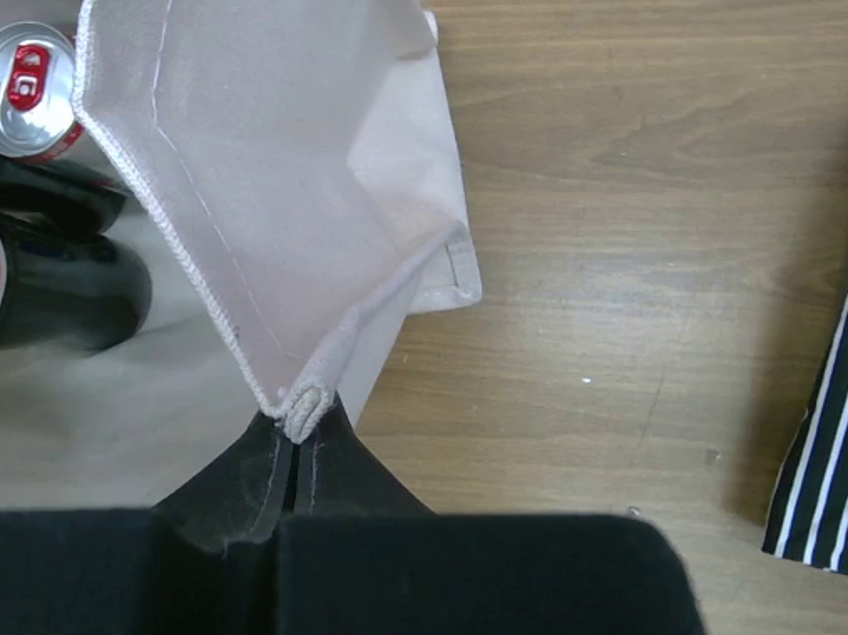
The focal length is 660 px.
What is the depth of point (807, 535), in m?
0.27
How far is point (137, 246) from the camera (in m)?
0.37
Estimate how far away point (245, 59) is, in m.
0.14
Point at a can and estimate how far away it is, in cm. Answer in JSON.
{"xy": [20, 72], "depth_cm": 24.7}
